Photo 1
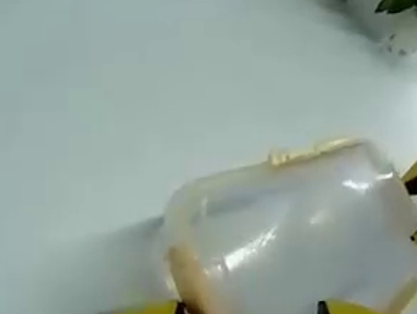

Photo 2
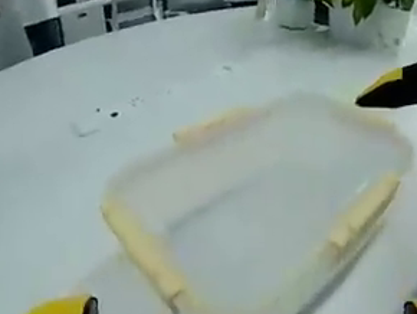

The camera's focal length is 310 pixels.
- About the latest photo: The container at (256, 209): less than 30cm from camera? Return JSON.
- {"answer": true}
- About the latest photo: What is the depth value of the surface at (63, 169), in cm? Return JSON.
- {"answer_cm": 29.3}
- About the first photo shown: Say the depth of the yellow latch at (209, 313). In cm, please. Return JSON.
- {"answer_cm": 10.4}
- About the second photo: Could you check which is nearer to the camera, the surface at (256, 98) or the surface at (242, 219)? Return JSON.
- {"answer": "surface at (242, 219)"}
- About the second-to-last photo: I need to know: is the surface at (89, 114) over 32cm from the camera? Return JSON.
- {"answer": false}
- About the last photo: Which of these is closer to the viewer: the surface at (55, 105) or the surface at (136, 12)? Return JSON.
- {"answer": "surface at (55, 105)"}
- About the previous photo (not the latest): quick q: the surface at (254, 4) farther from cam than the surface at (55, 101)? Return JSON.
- {"answer": true}
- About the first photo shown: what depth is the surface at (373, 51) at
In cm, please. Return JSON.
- {"answer_cm": 51.5}
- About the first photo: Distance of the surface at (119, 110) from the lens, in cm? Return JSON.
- {"answer_cm": 21.5}
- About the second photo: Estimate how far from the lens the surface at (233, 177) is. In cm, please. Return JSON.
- {"answer_cm": 26.2}
